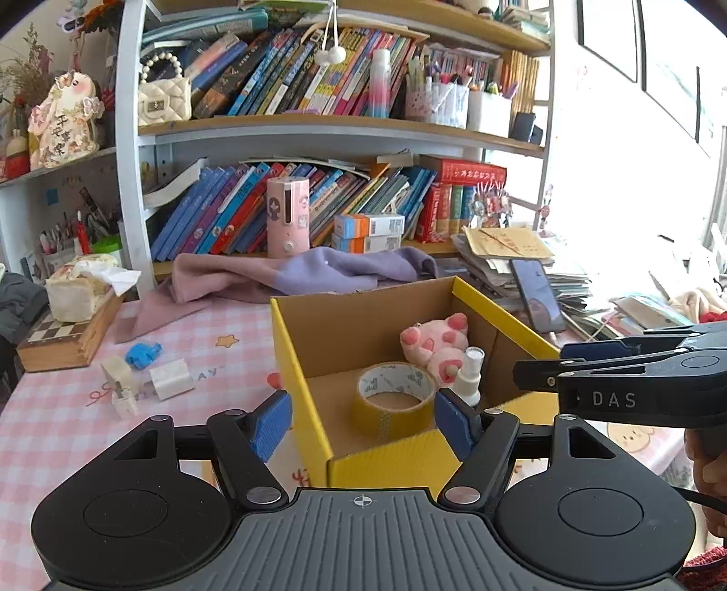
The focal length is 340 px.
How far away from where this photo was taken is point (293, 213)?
609 mm

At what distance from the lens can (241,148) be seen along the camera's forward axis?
0.724 meters

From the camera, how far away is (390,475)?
0.707 ft

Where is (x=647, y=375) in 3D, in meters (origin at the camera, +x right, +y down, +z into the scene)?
(0.102, 0.022, 0.090)

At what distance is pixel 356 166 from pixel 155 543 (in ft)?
2.549

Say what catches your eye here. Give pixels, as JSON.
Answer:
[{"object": "table", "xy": [55, 423]}]

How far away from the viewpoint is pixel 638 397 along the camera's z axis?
0.300 feet

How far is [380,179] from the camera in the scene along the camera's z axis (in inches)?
28.44

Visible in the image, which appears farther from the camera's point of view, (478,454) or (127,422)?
(127,422)

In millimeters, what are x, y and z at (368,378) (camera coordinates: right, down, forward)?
(4, 73, 382)

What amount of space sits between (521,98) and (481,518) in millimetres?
941

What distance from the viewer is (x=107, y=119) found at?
441mm

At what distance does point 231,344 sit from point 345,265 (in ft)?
0.851

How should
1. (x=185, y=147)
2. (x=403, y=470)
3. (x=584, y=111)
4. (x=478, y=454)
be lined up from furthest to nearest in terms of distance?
(x=584, y=111), (x=185, y=147), (x=403, y=470), (x=478, y=454)

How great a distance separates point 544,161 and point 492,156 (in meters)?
0.264

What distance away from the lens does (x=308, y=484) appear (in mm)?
289

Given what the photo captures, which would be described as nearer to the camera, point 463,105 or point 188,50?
point 188,50

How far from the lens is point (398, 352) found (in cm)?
45.4
